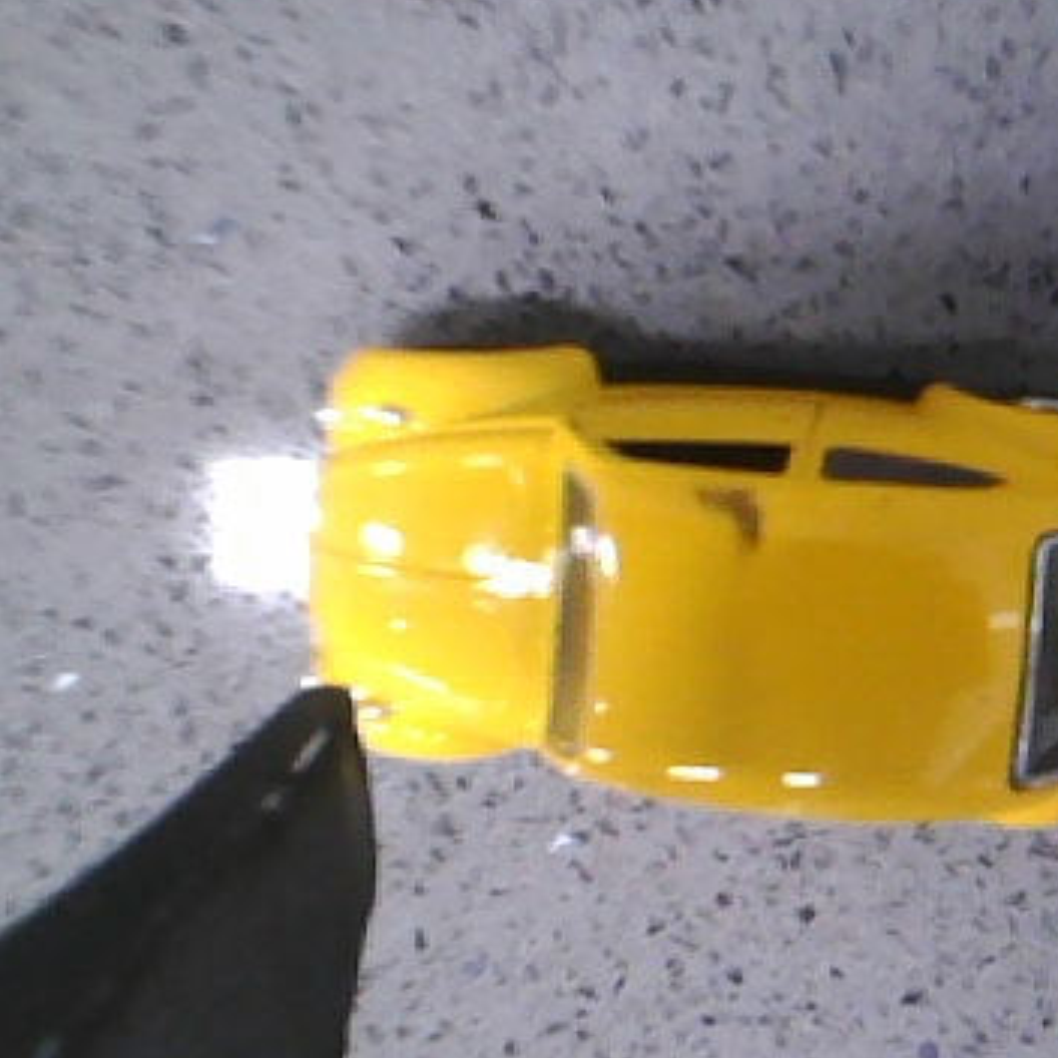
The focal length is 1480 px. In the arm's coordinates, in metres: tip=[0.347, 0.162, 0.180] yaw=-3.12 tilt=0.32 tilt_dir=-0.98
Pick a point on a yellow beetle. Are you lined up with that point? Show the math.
Yellow beetle: pixel (798, 605)
Where the gripper would land: (820, 672)
Offset right in the picture ~ -0.003 m
Offset up in the picture ~ 0.006 m
Picture right, in the arm's axes = (cos(yaw), sin(yaw)) = (cos(-3.12), sin(-3.12)) = (-1.000, -0.022)
Picture up, in the arm's axes = (-sin(yaw), cos(yaw)) = (0.022, -1.000)
Move = offset right * picture right + offset up * picture up = -0.003 * (-1.000, -0.022) + 0.006 * (0.022, -1.000) = (0.003, -0.006) m
Goal = tip + move = (0.347, 0.162) + (0.003, -0.006) = (0.350, 0.156) m
Length of the move = sqrt(0.003**2 + (-0.006)**2) = 0.007 m
Lined up (within 0.02 m)? 0.007 < 0.02, so yes
